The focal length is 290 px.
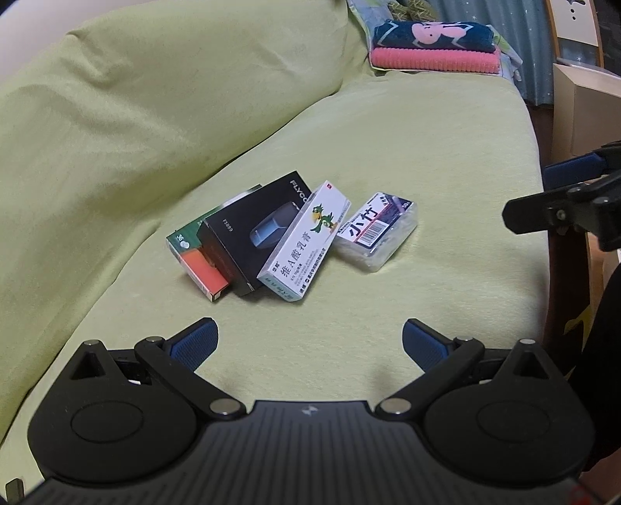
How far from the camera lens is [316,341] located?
9.31 inches

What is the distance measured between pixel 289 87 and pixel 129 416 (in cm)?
78.6

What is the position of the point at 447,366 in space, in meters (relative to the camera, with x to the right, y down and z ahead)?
(0.040, 0.033, 0.076)

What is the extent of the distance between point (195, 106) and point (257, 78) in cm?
18.3

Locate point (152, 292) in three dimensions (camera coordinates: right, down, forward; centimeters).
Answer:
(-21.6, 5.1, 35.2)

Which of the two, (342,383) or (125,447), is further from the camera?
(342,383)

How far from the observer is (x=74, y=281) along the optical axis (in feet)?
1.173

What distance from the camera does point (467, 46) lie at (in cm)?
74.4

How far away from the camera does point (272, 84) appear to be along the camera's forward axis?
2.083ft

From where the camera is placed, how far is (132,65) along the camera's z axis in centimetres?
38.3

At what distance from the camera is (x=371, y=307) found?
0.816ft

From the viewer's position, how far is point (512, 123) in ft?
1.437

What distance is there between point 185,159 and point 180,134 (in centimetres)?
5.2

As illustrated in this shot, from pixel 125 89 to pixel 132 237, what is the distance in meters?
0.282

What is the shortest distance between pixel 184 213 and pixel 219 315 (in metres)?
0.308

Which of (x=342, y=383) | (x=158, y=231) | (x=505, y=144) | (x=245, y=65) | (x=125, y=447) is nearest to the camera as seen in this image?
(x=125, y=447)

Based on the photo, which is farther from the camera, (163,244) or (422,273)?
(163,244)

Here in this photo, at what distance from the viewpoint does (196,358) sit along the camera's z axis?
0.111 m

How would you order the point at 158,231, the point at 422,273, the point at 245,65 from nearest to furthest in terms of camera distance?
the point at 422,273 → the point at 158,231 → the point at 245,65

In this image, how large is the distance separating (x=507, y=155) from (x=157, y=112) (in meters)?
0.615

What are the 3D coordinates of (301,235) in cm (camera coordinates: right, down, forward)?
(-1.2, -1.9, 28.2)

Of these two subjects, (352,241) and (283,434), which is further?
(352,241)

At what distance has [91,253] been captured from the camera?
38.7 centimetres
